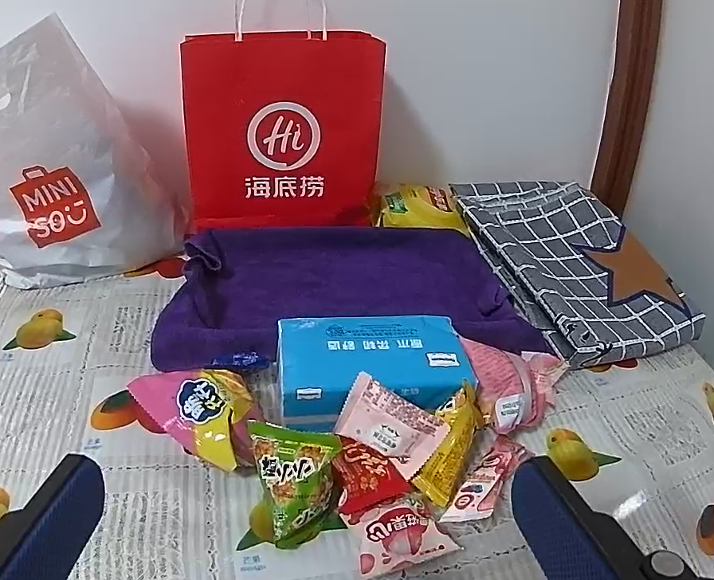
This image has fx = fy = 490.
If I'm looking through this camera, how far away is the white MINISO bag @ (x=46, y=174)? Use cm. I'd estimate 43.8 cm.
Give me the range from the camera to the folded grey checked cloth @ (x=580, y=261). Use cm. It's roughly 62.2 cm from the lens.
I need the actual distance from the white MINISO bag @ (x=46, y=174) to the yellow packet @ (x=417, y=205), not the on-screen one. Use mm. Roughly 470 mm in a straight line.
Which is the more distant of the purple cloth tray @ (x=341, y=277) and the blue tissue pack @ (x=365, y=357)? The purple cloth tray is farther.
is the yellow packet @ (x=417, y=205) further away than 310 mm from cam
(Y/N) Y
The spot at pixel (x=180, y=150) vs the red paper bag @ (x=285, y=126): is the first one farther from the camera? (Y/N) Y
